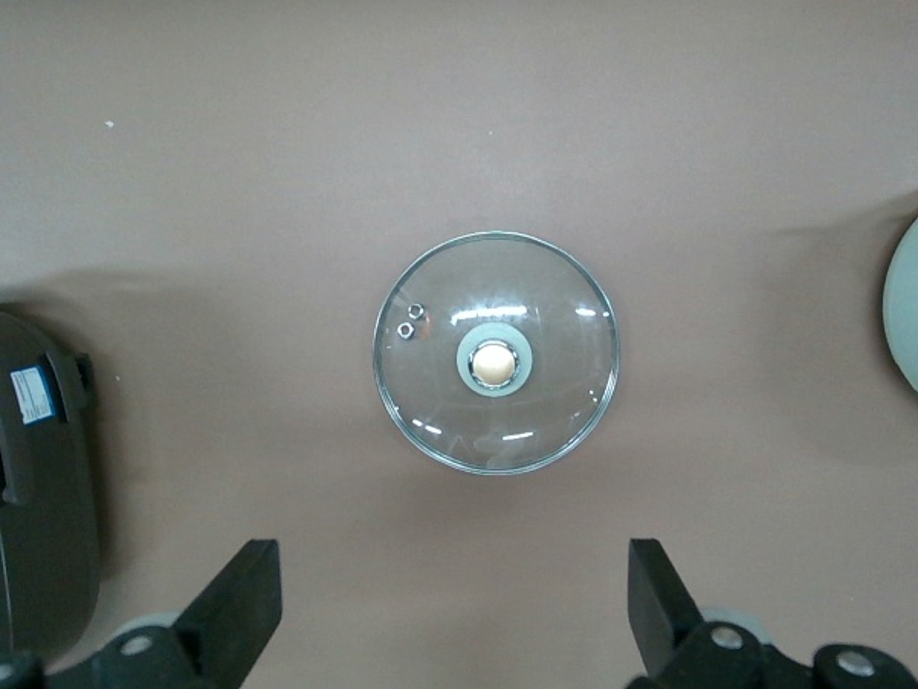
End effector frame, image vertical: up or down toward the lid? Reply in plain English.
The answer is up.
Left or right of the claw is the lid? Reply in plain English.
I'd say right.
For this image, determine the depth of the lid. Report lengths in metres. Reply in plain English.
It's about 0.564 meters away.
